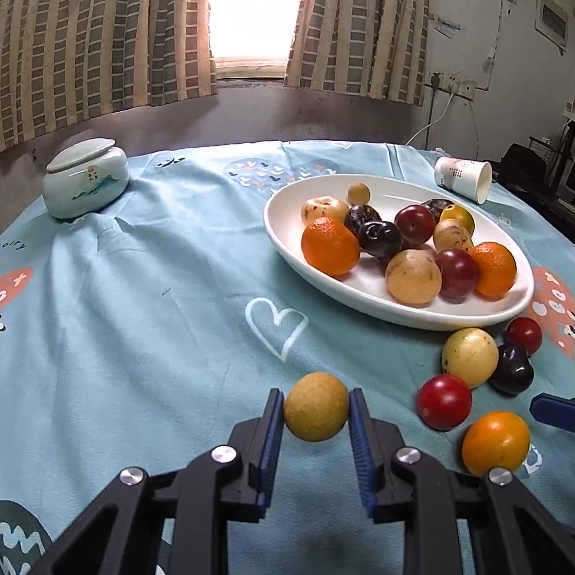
camera-nearest of the small tan round fruit and the white paper cup ... the small tan round fruit
grip width for the small tan round fruit ... 25 mm
depth to the pale green lidded jar ... 275 mm
